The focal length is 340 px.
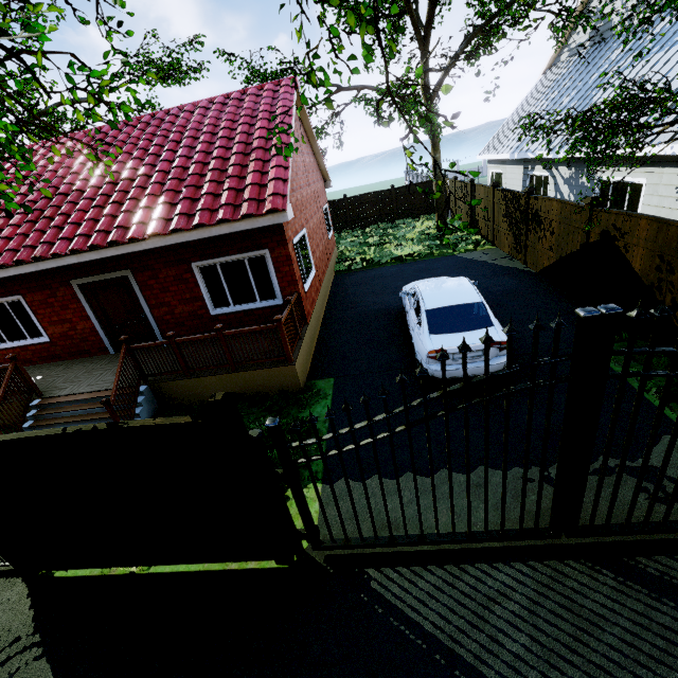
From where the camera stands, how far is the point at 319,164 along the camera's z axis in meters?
15.2

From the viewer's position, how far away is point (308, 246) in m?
10.4

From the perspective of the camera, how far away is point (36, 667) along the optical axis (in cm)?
389

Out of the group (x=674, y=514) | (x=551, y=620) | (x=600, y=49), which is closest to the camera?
(x=551, y=620)

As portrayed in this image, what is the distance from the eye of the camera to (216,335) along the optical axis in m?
7.10

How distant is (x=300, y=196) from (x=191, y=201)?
3.50 metres

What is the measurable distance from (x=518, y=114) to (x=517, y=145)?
4.14 meters

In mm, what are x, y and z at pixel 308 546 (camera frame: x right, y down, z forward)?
(-404, 2773, 4539)

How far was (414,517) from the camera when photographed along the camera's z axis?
181 inches

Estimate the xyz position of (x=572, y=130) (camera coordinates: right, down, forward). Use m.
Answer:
(3.24, -2.89, 4.70)

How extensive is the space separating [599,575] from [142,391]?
8.29 m

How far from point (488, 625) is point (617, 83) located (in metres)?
14.9

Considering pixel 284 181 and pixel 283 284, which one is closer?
pixel 284 181

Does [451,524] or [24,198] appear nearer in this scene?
[451,524]

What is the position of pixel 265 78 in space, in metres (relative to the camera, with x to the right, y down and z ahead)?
(-3.22, -11.38, 14.84)

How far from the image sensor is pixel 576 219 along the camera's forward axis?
8547 millimetres

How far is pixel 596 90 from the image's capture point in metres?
11.3

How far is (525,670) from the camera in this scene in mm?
3121

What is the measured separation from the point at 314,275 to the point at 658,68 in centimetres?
1081

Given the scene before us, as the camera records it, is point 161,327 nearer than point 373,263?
Yes

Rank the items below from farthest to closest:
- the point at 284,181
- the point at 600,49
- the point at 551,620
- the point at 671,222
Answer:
the point at 600,49
the point at 284,181
the point at 671,222
the point at 551,620

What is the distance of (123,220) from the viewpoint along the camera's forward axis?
792 centimetres

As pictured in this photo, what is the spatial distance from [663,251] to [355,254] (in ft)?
43.4
